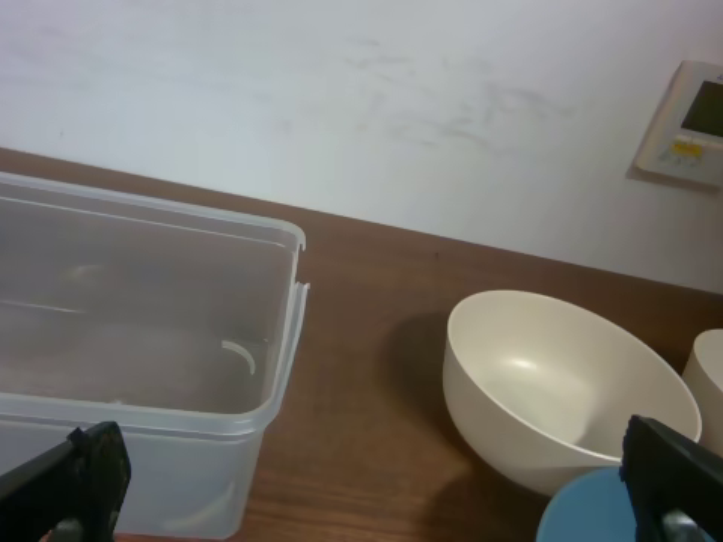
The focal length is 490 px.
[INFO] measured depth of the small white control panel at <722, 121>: 56.8 cm
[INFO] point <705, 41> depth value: 52.7 cm
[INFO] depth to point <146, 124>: 57.9 cm
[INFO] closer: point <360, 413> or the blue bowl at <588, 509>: the blue bowl at <588, 509>
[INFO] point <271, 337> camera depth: 37.0 cm
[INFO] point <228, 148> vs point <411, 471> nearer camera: point <411, 471>
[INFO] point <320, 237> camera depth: 55.9 cm
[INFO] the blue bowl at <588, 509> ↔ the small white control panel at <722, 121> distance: 54.8 cm
